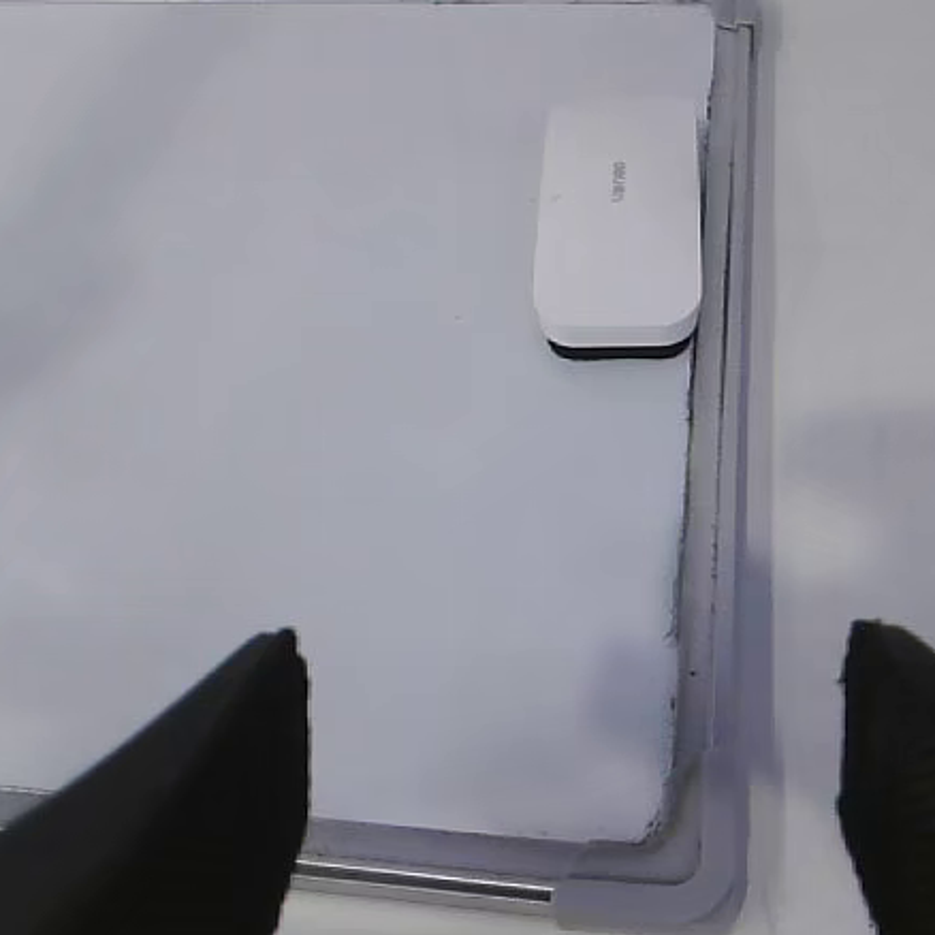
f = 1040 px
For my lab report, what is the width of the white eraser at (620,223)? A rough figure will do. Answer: The white eraser at (620,223) is roughly 6 centimetres across.
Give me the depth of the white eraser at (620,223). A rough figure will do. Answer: The z-distance from the camera to the white eraser at (620,223) is 40 centimetres.
